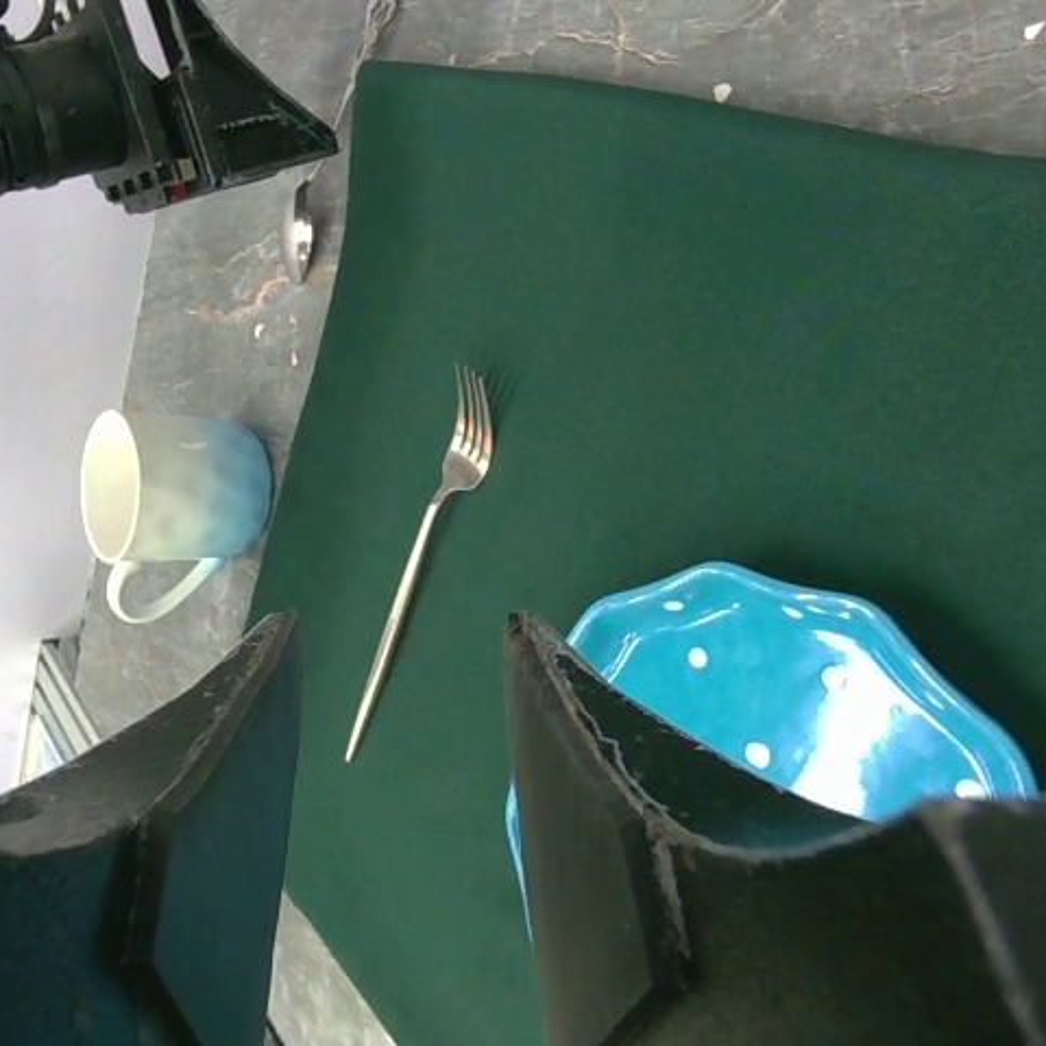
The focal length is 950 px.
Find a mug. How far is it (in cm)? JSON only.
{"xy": [175, 469], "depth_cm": 52.8}
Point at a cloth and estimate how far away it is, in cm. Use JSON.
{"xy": [920, 375], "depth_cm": 27.3}
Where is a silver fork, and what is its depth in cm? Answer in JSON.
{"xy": [471, 447], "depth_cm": 42.4}
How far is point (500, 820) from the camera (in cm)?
41.5
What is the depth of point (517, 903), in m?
0.408
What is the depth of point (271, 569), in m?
0.550
